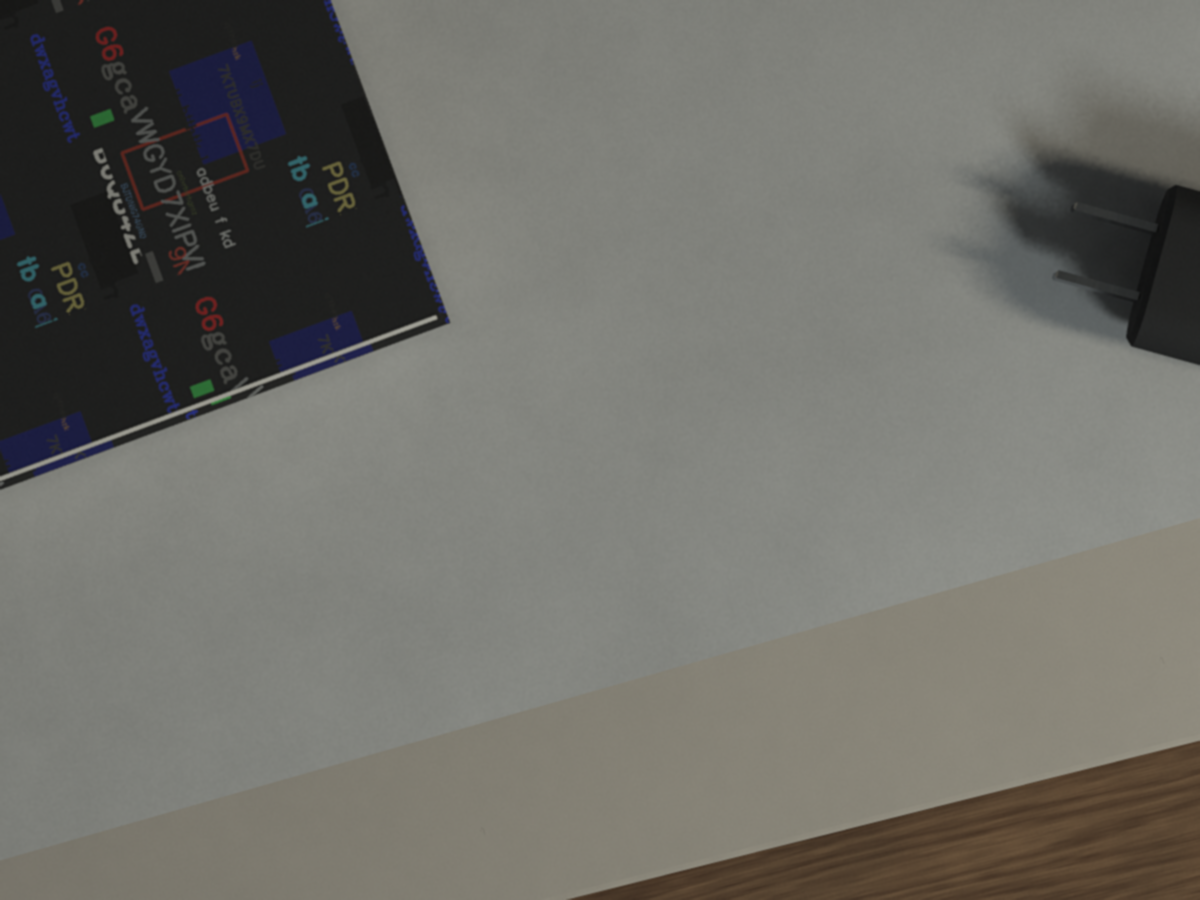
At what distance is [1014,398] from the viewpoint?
0.811 meters

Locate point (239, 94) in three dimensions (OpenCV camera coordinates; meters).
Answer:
(-0.063, -0.062, 0.776)

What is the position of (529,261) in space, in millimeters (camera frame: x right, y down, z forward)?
(-13, -34, 812)

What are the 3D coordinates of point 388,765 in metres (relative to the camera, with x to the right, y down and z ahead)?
(-0.065, 0.097, 1.363)

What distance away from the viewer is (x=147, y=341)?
77.5 centimetres

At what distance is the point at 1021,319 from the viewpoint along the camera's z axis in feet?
2.662

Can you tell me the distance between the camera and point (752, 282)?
31.95 inches

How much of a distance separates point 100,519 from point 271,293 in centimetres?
6.3

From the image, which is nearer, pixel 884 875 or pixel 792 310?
pixel 792 310

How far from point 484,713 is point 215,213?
0.106 m

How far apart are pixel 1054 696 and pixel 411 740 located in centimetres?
58.1

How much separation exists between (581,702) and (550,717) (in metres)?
0.011

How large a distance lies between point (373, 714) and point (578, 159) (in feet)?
0.353

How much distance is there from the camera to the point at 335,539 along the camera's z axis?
31.91 inches

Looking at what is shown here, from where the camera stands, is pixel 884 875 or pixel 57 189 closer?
pixel 57 189

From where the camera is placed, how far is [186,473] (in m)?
0.811

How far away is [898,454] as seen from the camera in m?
0.811

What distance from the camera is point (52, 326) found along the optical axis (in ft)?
2.544

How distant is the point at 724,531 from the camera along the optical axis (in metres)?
0.811

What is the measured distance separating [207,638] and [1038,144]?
6.93 inches
